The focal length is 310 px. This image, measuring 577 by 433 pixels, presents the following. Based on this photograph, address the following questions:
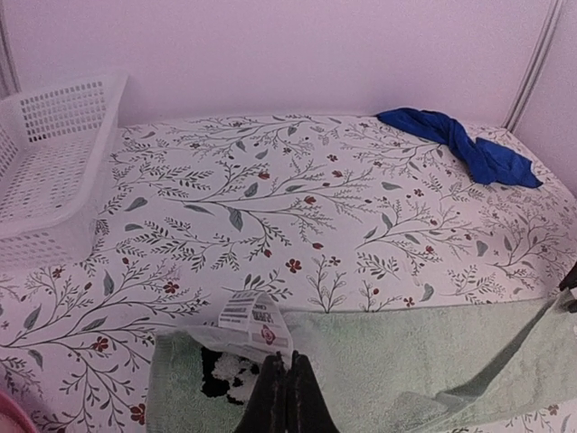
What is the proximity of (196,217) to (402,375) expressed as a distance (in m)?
0.279

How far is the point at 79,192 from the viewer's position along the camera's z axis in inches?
8.55

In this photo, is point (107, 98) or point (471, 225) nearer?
point (471, 225)

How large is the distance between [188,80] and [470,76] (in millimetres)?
627

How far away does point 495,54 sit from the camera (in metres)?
0.556

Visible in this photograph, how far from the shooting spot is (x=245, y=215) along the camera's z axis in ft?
1.190

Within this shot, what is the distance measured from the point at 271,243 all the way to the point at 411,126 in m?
0.402

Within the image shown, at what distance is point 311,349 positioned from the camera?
10.13 inches

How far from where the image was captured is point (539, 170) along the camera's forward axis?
0.564 meters

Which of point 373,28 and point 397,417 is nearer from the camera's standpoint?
point 397,417

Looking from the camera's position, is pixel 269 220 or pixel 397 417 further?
pixel 269 220

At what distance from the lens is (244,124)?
0.511 meters

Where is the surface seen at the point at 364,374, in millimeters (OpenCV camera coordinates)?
(67, 140, 244)

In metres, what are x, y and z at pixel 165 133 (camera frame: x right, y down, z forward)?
(-0.206, -0.138, 0.473)

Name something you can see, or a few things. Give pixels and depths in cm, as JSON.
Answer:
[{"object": "cloth", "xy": [415, 361], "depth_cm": 25.4}]

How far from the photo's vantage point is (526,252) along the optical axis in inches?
14.52

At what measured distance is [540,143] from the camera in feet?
2.079

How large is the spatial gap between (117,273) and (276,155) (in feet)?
0.919
